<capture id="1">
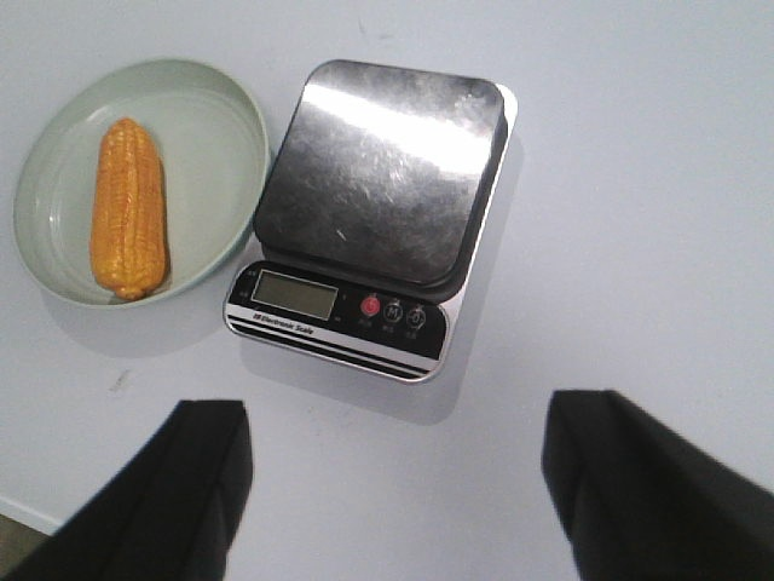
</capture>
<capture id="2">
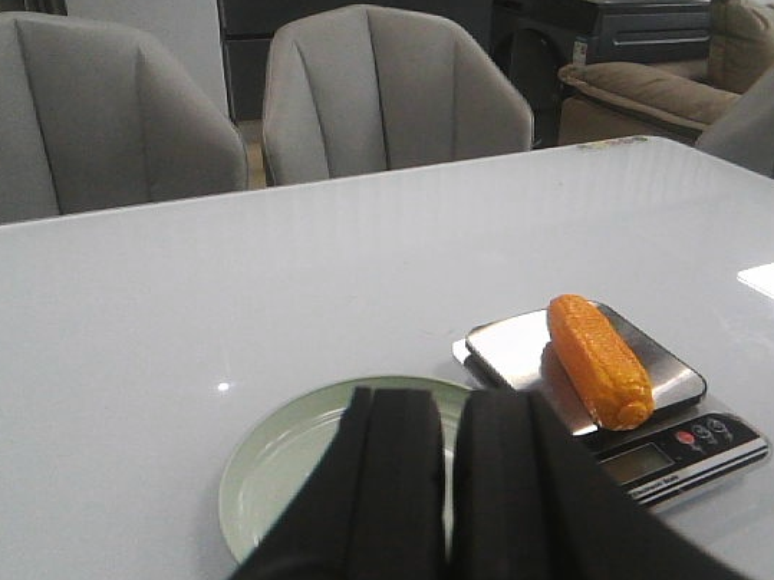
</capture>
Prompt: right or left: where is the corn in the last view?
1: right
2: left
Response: 1

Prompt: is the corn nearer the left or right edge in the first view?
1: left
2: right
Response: 1

